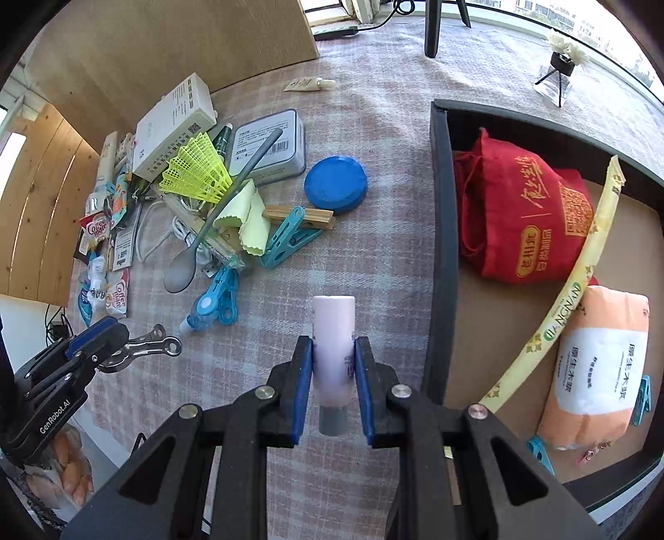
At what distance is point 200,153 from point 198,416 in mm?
183

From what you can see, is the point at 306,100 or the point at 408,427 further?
the point at 306,100

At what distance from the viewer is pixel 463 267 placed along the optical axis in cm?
16.0

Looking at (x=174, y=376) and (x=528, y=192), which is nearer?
(x=528, y=192)

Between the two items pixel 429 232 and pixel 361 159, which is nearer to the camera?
pixel 429 232

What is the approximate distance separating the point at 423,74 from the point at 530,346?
277 millimetres

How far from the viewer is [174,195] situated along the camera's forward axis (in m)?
0.234

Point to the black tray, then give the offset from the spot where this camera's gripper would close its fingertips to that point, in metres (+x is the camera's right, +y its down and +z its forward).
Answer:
[441, 249], offset (0.057, -0.051, -0.001)

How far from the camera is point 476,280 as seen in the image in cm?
15.7

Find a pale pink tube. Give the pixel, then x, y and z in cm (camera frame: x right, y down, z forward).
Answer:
[333, 324], at (0.0, 2.1, 11.5)

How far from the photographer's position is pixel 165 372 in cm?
21.5

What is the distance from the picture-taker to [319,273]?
0.623 ft

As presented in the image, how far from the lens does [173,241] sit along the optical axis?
24.0 cm

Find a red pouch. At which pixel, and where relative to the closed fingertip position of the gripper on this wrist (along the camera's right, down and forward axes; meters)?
[526,216], offset (0.116, -0.073, -0.011)

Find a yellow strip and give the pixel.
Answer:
(580, 266)

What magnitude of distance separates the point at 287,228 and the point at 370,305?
0.080m

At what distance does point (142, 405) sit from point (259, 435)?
11.20 inches

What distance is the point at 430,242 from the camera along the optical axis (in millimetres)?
174

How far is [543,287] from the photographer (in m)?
0.140

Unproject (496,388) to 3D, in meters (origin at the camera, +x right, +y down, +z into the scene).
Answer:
(0.102, 0.069, 0.125)

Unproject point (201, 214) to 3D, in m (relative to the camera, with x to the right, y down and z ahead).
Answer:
(-0.120, -0.057, 0.206)
